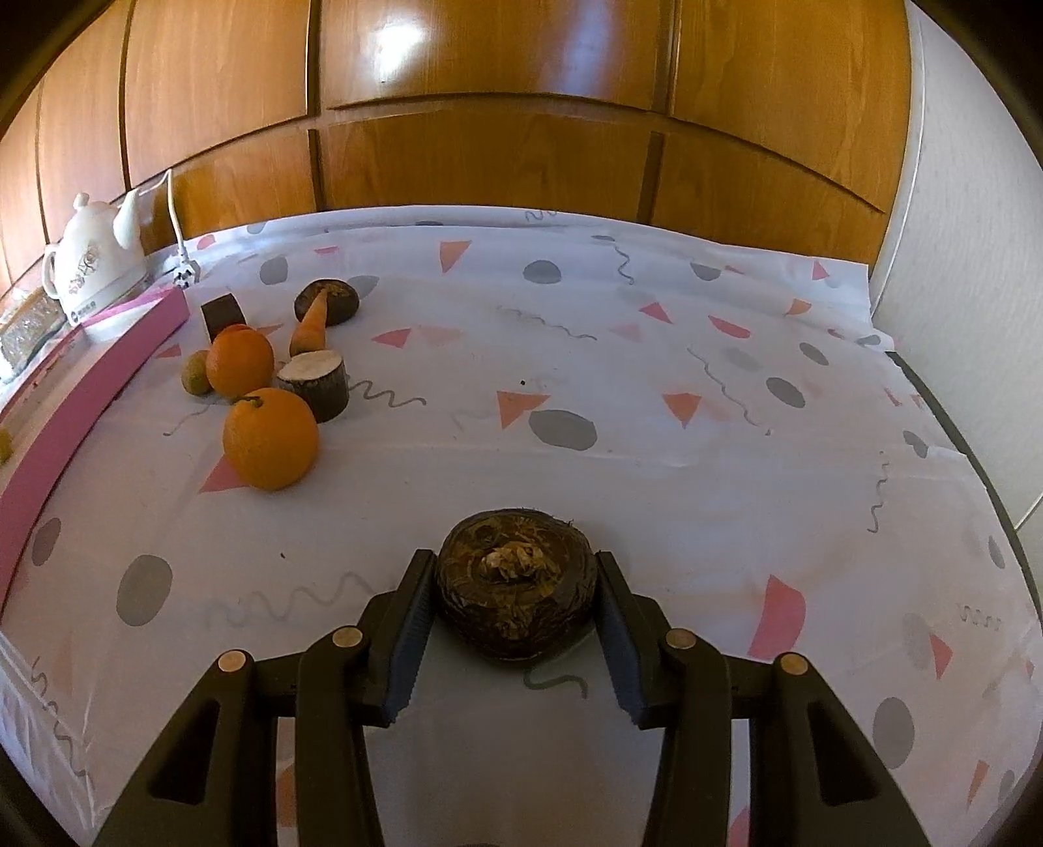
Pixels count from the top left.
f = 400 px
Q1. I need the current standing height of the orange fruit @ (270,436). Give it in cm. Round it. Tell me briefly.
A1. I'd say 3cm.

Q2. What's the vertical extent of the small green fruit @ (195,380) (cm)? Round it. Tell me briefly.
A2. It stands 2cm high.

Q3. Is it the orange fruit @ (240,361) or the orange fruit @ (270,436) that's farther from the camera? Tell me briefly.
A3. It would be the orange fruit @ (240,361).

